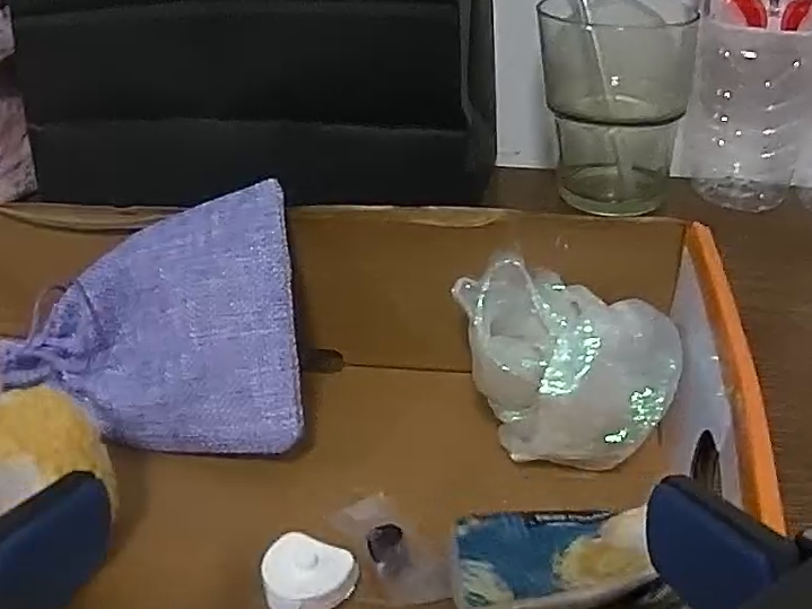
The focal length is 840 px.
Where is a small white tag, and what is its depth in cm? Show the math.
Position in the image: (307, 574)
Edges: (261, 579), (358, 568)
Span in pixels = √((358 − 261)² + (579 − 568)²) = 98 px
Real span ≈ 2.9 cm
Depth = focal length × real span ÷ span in pixels = 840 × 2.9 ÷ 98 = 24.9 cm
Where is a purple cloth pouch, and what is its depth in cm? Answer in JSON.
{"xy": [182, 332], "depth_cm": 29.7}
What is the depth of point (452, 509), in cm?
27.4
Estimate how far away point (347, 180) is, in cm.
42.2
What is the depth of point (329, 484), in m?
0.288
